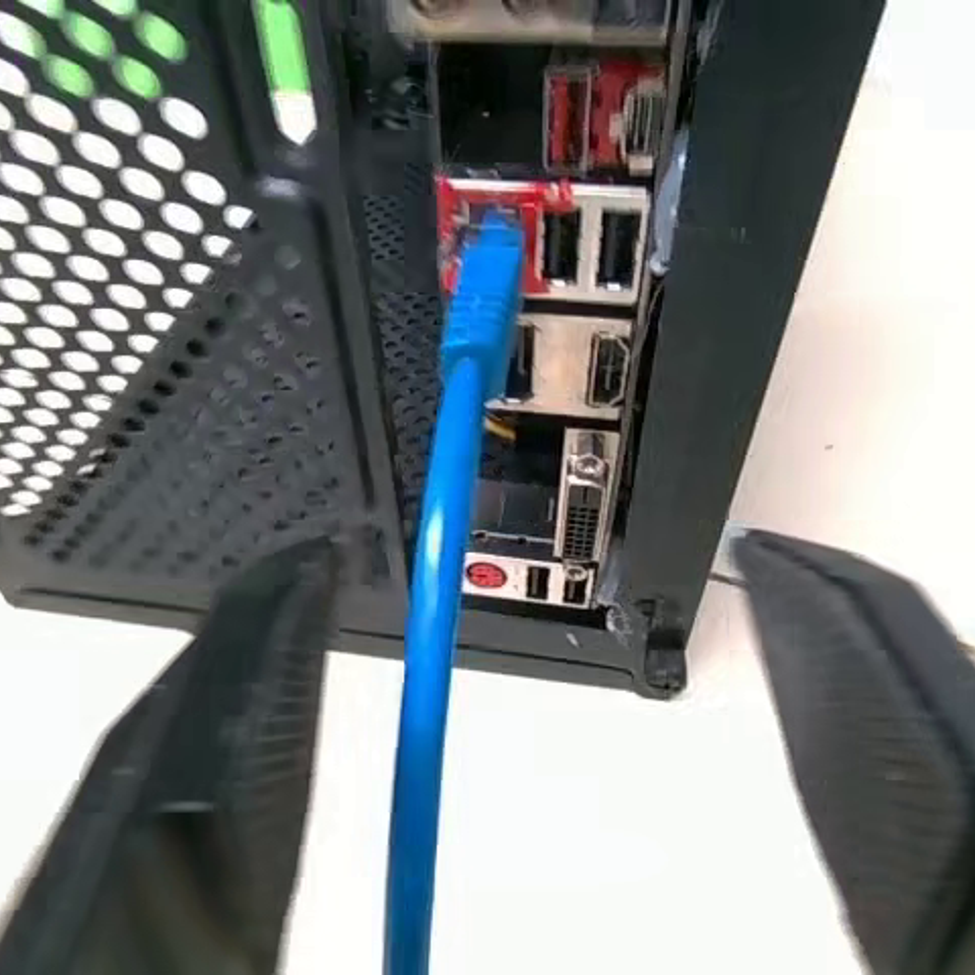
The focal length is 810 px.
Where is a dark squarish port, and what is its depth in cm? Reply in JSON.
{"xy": [620, 228], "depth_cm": 11.8}
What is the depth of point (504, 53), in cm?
10.9
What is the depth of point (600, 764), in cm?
20.6
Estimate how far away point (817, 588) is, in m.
0.083
